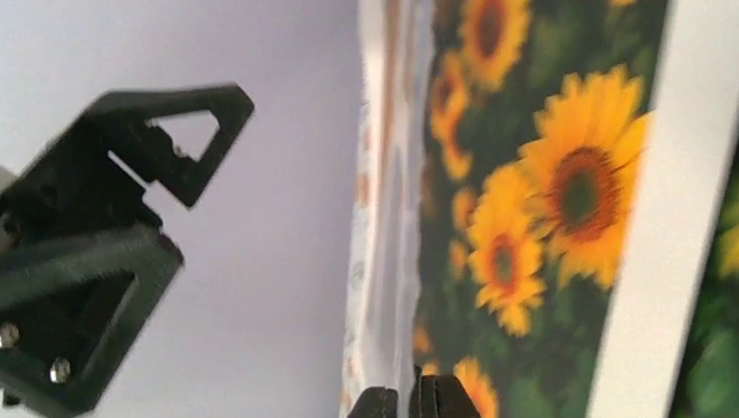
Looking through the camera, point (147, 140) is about 10.9 inches away.
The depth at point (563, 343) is 7.0 inches.
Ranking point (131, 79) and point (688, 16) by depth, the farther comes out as point (131, 79).
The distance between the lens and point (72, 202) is 10.0 inches.
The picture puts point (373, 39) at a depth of 15.6 inches.
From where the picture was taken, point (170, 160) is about 11.2 inches away.
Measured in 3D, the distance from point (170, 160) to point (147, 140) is 0.6 inches.
